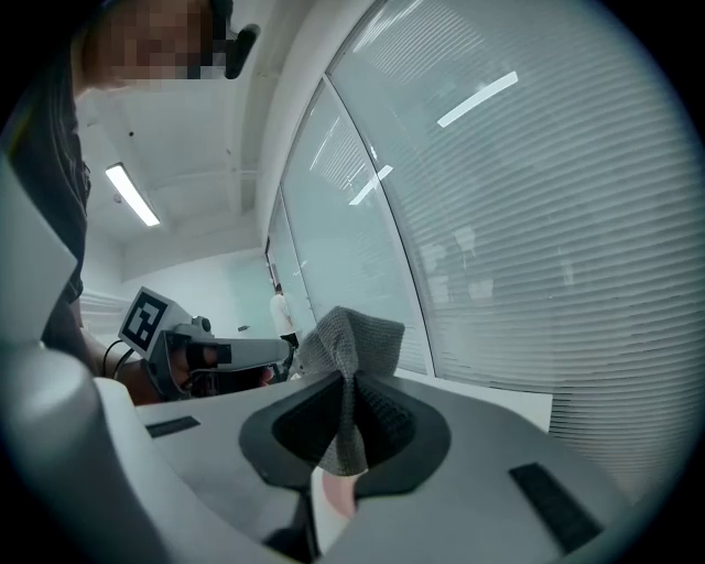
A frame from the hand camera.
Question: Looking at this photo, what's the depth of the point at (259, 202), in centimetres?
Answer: About 234 cm

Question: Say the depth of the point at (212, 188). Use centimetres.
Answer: About 203 cm

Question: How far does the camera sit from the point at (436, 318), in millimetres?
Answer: About 498 mm

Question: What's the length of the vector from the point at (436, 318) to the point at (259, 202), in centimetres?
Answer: About 296 cm

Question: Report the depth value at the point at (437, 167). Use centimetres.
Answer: About 37 cm

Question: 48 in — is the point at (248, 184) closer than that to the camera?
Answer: Nope

